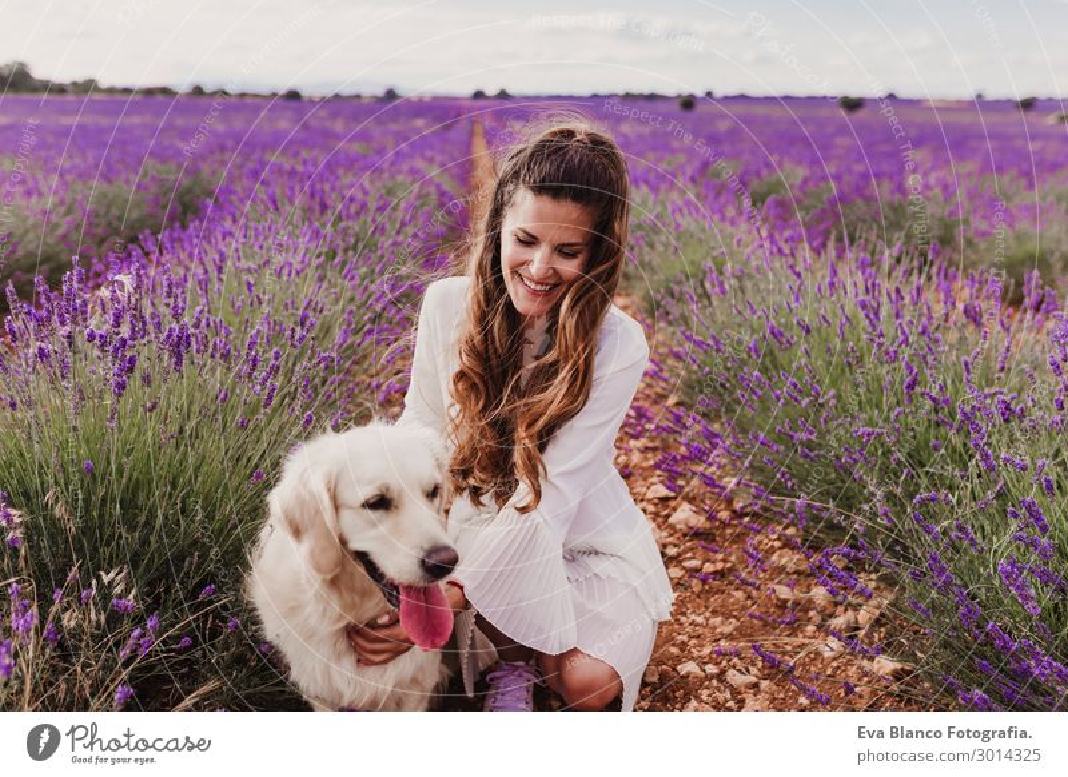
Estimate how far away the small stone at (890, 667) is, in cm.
229.7
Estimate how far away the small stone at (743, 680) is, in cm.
237.9
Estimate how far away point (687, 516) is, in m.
3.08
